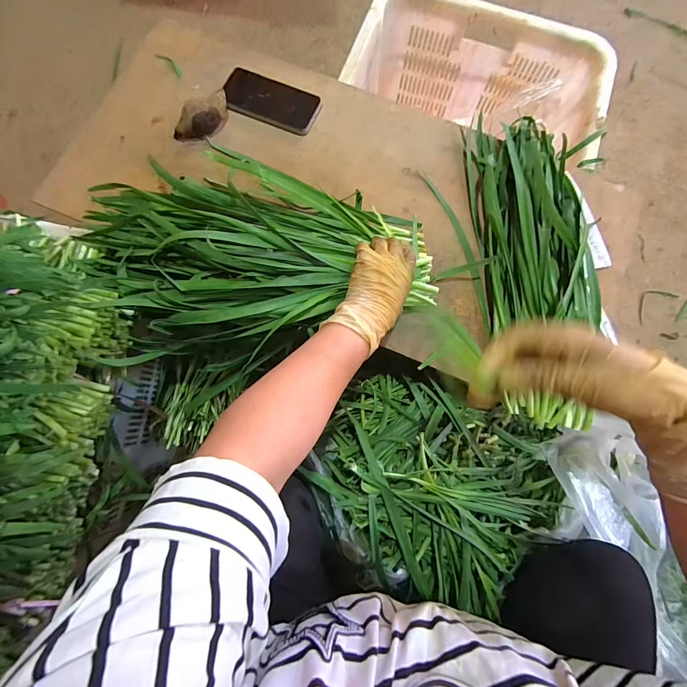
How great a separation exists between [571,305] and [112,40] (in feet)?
4.83

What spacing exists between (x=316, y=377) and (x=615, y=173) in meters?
1.13

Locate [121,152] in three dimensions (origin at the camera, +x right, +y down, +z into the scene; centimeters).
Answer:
(-35.5, -30.5, 52.6)

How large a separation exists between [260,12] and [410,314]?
4.110 feet

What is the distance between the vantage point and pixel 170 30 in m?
0.59

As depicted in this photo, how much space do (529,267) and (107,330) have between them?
0.55 meters

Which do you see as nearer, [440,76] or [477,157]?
[477,157]

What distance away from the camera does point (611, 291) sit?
50.9 centimetres

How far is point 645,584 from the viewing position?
369mm

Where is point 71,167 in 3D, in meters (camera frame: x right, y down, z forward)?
(-0.426, -0.276, 0.515)

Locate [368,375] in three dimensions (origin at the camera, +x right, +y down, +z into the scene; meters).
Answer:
(0.044, 0.056, 0.580)

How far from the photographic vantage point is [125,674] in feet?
0.42

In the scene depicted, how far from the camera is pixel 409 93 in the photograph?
80.7cm

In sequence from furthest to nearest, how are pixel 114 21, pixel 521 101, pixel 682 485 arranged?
1. pixel 114 21
2. pixel 521 101
3. pixel 682 485

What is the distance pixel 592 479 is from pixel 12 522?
2.293ft

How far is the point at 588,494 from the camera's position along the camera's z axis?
1.557 feet

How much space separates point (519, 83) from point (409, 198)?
1.531 ft

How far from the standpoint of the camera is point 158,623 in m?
0.14

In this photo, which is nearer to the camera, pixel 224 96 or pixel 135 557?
pixel 135 557

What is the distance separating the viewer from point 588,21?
1.08 metres

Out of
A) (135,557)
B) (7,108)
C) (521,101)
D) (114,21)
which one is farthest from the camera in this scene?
(114,21)

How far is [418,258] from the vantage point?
0.45 m

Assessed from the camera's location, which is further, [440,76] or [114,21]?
[114,21]
